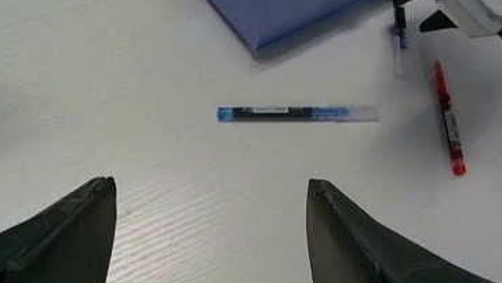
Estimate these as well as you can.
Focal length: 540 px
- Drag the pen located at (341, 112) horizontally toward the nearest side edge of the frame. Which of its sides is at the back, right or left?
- left
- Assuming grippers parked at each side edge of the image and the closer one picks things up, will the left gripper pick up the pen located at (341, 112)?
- no
